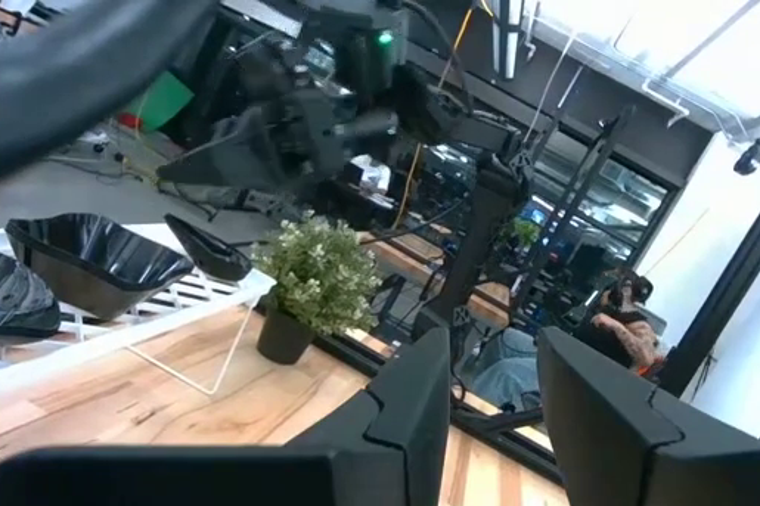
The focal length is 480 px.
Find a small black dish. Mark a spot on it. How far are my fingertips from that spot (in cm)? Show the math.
Where the fingertips would meet: pixel (497, 354), depth ≈ 11.0 cm
Small black dish: pixel (68, 236), depth ≈ 36.7 cm
Ahead = object depth - fingertip depth = 36.7 - 11.0 = 25.7 cm
Right of the fingertips ≈ -30.9 cm
Down from the fingertips ≈ -4.5 cm
Distance = sqrt(ahead^2 + right^2 + down^2) = sqrt(25.7^2 + (-30.9)^2 + (-4.5)^2) = 40.4 cm
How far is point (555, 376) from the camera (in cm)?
9.3
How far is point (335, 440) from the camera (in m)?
0.06
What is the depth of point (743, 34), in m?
3.25
